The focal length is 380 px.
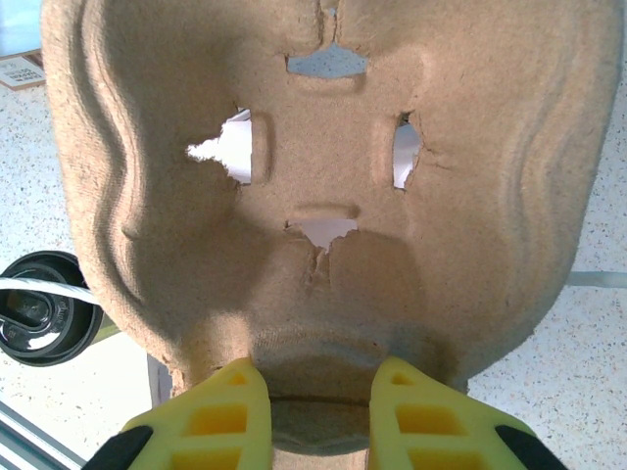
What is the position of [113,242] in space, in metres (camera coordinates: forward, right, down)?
(0.078, -0.041, 0.001)

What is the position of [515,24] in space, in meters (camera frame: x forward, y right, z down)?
(0.071, 0.038, -0.040)

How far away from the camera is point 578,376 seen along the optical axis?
368mm

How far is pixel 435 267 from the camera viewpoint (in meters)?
0.094

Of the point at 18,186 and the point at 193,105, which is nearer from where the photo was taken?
the point at 193,105

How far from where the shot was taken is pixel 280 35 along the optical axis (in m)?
0.087

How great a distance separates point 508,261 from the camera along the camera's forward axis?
80 millimetres

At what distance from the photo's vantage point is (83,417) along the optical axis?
39.3 cm

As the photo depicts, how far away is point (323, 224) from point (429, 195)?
0.030 m

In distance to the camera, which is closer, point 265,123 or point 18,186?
point 265,123

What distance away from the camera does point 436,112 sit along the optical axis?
3.61 inches

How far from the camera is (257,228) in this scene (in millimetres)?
106

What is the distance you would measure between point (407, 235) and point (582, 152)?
4.3 cm

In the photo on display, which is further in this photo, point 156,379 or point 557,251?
point 156,379

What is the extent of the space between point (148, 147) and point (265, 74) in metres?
0.037

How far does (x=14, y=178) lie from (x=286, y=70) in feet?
1.522

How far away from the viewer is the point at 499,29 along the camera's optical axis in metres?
0.074

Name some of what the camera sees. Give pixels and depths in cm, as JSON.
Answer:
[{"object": "brown pulp carrier", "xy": [324, 147], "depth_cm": 10.4}]
